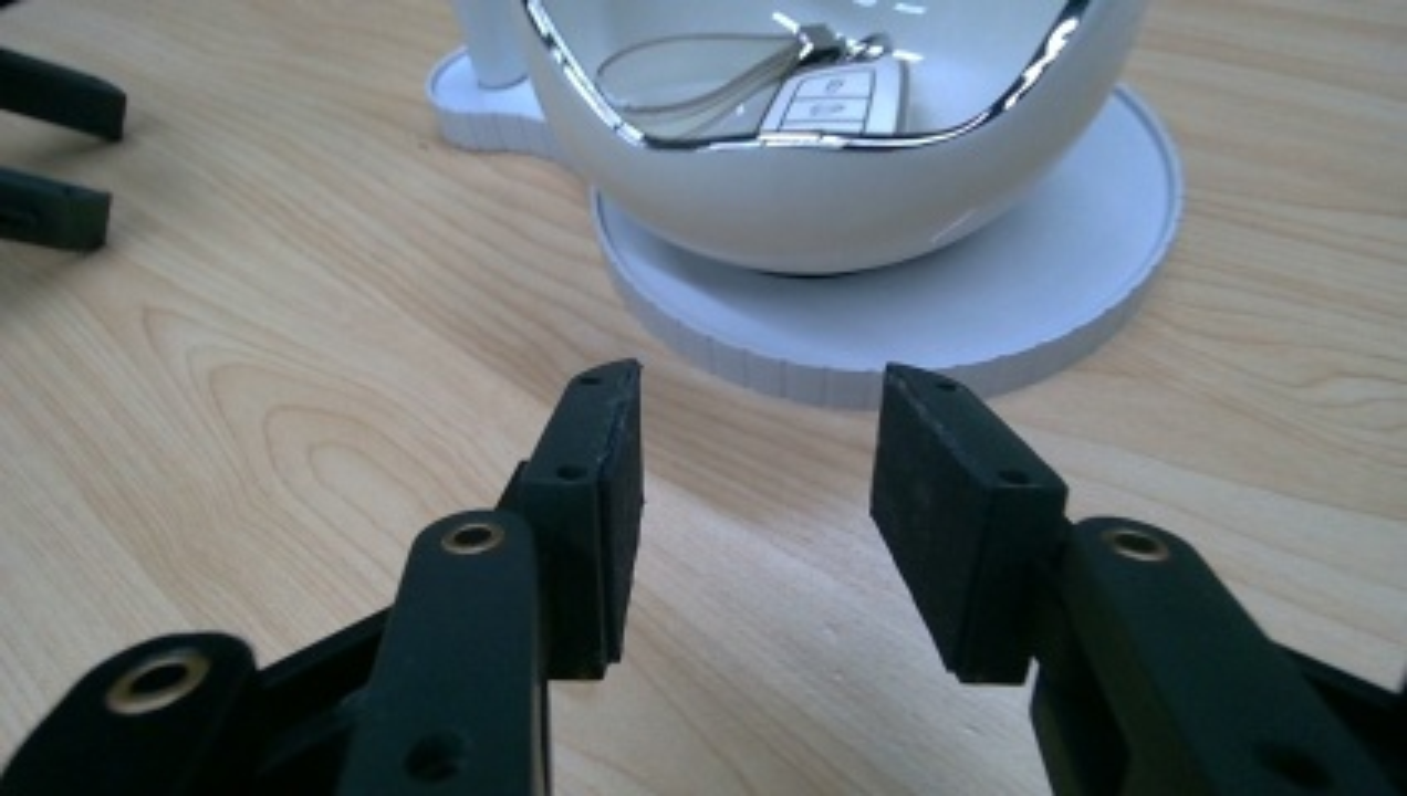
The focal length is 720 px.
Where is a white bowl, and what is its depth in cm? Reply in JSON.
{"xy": [798, 200], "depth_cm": 13.7}
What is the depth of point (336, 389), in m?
0.203
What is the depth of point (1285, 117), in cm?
22.7
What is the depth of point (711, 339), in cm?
18.1
